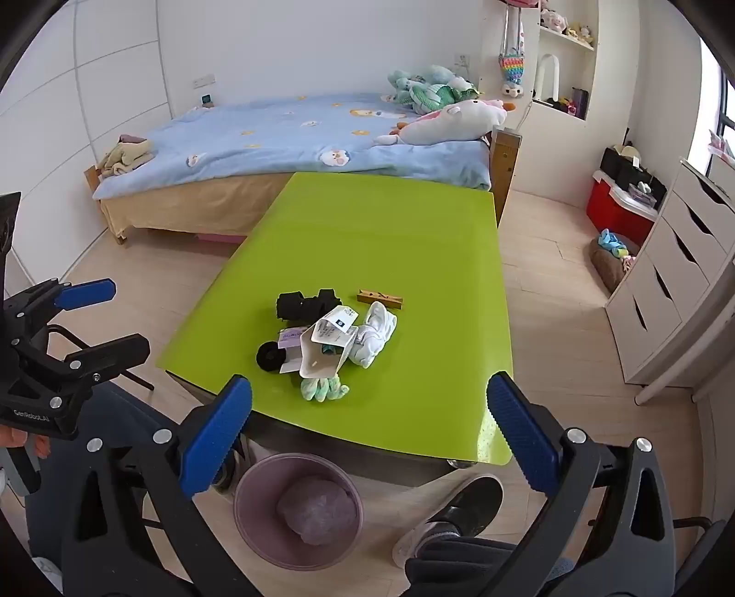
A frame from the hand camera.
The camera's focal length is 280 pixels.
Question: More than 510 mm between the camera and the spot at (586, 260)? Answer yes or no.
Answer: yes

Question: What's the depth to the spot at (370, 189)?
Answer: about 593 mm

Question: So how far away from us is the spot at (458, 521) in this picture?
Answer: about 392 mm

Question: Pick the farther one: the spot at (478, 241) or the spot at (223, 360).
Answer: the spot at (478, 241)

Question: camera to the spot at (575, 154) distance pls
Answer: about 1158 mm

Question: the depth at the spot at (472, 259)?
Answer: about 437 mm

